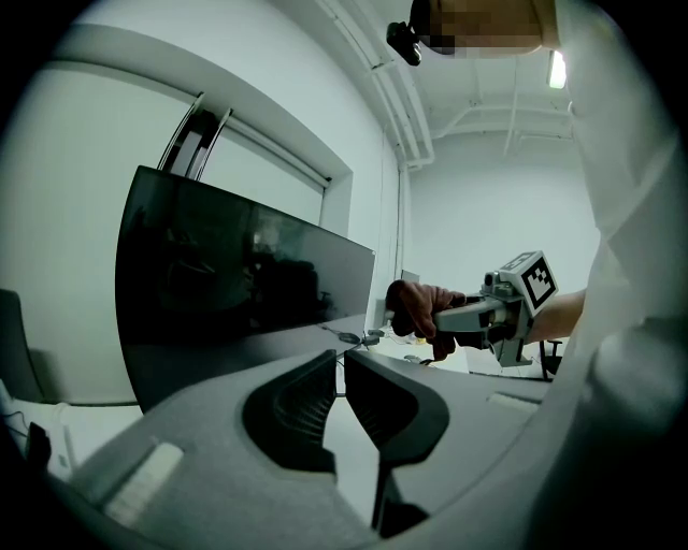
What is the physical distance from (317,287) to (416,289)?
221 mm

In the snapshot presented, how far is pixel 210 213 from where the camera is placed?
7.10 inches

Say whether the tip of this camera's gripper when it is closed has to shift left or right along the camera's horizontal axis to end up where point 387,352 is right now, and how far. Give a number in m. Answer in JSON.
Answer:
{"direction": "right", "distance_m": 0.214}

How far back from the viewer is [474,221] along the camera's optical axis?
1.601 meters

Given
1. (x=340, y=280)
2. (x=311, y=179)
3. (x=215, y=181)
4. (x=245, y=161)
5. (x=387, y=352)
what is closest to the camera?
(x=340, y=280)

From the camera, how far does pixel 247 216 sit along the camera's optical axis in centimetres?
22.6

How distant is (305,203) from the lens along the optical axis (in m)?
0.907

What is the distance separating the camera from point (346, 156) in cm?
88.2

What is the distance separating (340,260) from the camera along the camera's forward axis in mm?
423

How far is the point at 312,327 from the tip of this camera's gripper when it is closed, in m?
0.282

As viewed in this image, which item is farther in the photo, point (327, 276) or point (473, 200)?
point (473, 200)

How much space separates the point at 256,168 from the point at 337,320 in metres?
0.757

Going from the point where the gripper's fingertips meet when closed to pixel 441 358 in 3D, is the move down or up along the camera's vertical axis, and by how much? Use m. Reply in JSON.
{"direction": "down", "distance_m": 0.079}

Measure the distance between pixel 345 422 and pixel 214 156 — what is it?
100.4 centimetres

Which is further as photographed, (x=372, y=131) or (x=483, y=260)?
(x=483, y=260)

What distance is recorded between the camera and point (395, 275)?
1.787m

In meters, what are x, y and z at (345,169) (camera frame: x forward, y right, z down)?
(0.914, 0.010, -0.640)

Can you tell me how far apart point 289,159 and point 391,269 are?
4.428ft

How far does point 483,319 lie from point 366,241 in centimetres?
99.5

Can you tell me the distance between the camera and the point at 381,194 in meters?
1.369

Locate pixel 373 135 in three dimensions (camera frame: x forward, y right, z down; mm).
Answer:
(1260, 280, -1288)

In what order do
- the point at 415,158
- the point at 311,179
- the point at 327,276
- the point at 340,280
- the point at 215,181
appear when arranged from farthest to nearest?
1. the point at 415,158
2. the point at 311,179
3. the point at 215,181
4. the point at 340,280
5. the point at 327,276

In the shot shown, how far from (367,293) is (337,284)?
0.179m

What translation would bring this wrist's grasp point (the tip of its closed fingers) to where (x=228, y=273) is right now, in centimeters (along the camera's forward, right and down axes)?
(10.2, -18.0, -5.1)

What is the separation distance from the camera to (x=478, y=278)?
1.545 meters

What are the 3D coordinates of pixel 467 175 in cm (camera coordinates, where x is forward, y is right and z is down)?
(164.2, 161.5, -126.3)

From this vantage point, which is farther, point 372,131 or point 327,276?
point 372,131
